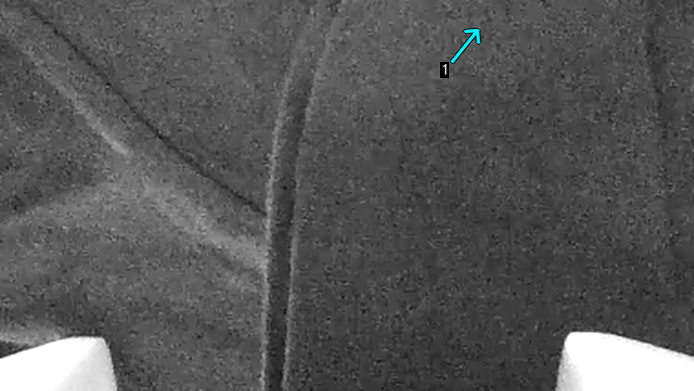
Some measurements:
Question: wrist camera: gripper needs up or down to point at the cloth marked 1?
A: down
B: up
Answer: B

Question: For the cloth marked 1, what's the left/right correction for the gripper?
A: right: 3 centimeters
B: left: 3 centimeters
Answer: A

